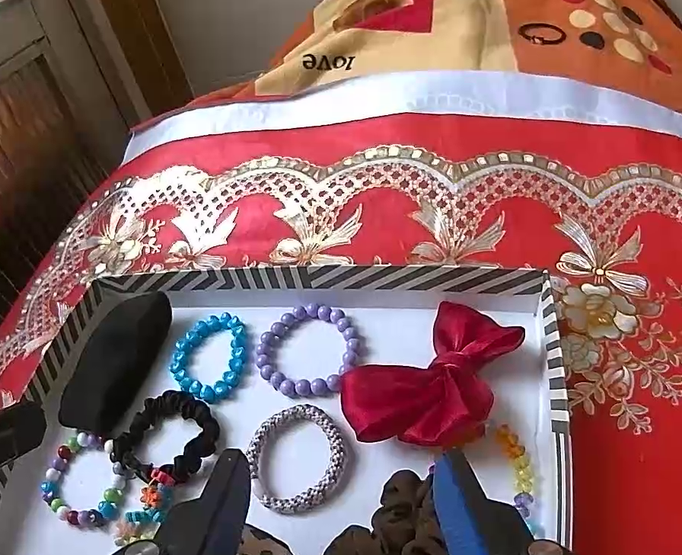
Any idea how far the surface at (38, 521) is from the surface at (304, 110) (cm)? Tell me briefly.
roughly 40.1 centimetres
Any idea how far the surface at (517, 473) is from the surface at (339, 43) (cm)? Tell me briefly.
roughly 41.7 centimetres
Any idea how far the surface at (376, 210) is from the surface at (242, 287) (cm)? Tell me briefly.
roughly 11.6 centimetres
in the picture how much farther away the surface at (339, 43) is than the surface at (38, 521)
[cm] Tell me briefly.
Just about 21.3 centimetres.
Which one is deeper in the image, the surface at (376, 210) or the surface at (304, 110)? Answer in a sentence.
The surface at (304, 110) is further.
Looking from the camera, how much further away is the surface at (558, 178) than the surface at (517, 473) (cm)? Answer in a sentence.
Depth difference is 12.6 centimetres.
does the surface at (242, 287) exceed 60 centimetres in distance from the camera
(Y/N)
N.
